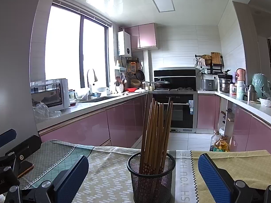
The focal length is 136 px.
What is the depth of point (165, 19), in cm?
216.5
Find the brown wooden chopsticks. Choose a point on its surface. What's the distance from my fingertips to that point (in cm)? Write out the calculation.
Where the fingertips would meet: at (143, 155), depth ~ 12.9 cm
Brown wooden chopsticks: at (157, 133), depth ~ 28.1 cm
Forward = object depth - fingertip depth = 28.1 - 12.9 = 15.2 cm
Right of the fingertips ~ 3.0 cm
Down from the fingertips ~ -0.5 cm
Straight-line distance = sqrt(forward**2 + right**2 + down**2) = sqrt(15.2**2 + 3.0**2 + (-0.5)**2) = 15.5 cm
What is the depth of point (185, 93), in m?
2.260
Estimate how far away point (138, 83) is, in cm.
285.7
